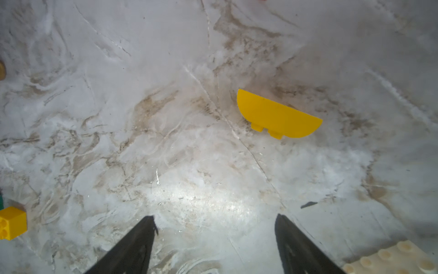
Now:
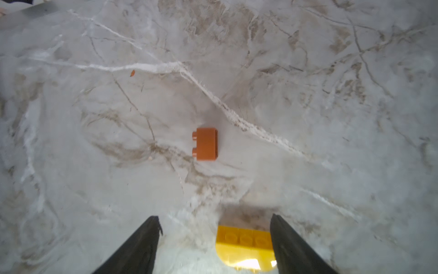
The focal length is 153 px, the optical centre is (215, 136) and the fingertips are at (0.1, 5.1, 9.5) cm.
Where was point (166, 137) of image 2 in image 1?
out of view
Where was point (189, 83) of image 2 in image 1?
out of view
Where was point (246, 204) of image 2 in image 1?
[284, 75]
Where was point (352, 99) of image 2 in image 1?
out of view
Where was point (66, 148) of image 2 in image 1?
out of view
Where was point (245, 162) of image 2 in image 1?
[302, 15]
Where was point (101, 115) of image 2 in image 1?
out of view
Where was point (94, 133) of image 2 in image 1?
out of view
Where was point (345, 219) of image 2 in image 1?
[413, 124]
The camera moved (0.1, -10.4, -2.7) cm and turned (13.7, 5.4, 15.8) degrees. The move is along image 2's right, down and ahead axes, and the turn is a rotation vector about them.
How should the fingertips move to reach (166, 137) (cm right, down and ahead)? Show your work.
Match in image 1: out of view, so can't triangulate
Estimated depth ≈ 19.2 cm
Right of the camera = (x − centre x) × depth ÷ focal length = (166 − 215) × 19.2 ÷ 153 = -6.1 cm
Down from the camera = (y − centre y) × depth ÷ focal length = (137 − 136) × 19.2 ÷ 153 = 0.1 cm
Offset = (right, down, depth) − fingertips = (-6.1, 0.1, 19.2) − (0.1, 5.1, 9.5) = (-6.2, -5.0, 9.7) cm
Between the fingers? no
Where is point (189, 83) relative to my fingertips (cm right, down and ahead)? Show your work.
Match in image 1: out of view, so can't triangulate
Estimated depth ≈ 19.2 cm
Right of the camera ≈ -3.3 cm
Down from the camera ≈ -6.1 cm
Offset = (right, down, depth) − fingertips = (-3.3, -6.1, 19.2) − (0.1, 5.1, 9.5) = (-3.4, -11.2, 9.7) cm
Between the fingers? no
